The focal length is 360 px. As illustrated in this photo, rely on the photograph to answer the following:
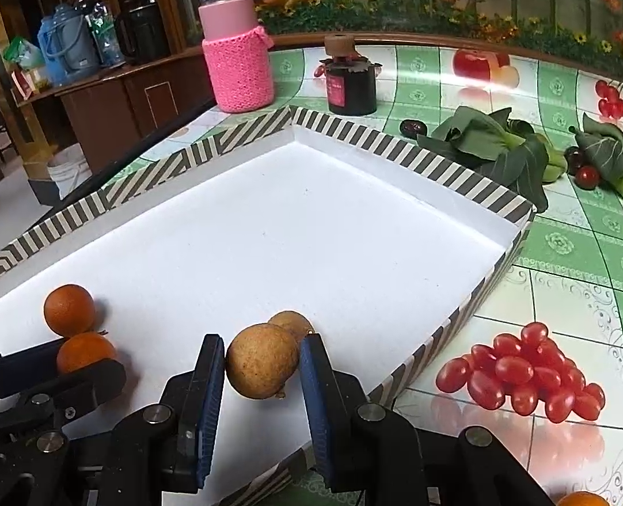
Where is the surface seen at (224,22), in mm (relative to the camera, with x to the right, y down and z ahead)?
(-91, -271, 343)

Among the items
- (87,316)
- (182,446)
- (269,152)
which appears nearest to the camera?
(182,446)

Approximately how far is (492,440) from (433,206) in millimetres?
183

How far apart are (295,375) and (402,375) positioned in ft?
0.172

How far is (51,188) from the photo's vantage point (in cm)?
162.8

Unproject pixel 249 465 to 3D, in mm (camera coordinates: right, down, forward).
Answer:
(-22, 84, 121)

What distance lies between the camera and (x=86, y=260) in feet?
0.720

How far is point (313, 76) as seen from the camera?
1.539ft

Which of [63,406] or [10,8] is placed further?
[10,8]

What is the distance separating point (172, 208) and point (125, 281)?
0.077 metres

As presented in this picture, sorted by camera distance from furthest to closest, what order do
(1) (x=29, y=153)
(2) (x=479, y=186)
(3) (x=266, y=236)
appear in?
(1) (x=29, y=153)
(3) (x=266, y=236)
(2) (x=479, y=186)

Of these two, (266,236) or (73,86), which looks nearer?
(266,236)

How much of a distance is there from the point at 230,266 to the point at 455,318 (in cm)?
13.1

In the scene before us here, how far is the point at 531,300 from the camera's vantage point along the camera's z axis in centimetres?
17.3

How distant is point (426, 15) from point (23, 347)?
1.266m

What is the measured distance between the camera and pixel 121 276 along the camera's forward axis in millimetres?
206

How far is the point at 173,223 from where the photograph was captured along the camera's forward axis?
243 mm

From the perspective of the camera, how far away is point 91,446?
63 mm

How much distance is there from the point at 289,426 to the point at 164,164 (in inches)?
8.13

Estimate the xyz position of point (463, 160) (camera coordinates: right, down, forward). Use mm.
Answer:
(123, -72, 258)

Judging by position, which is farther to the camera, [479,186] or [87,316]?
[479,186]

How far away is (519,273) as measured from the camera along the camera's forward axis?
18.8cm

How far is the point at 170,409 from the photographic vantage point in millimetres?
76
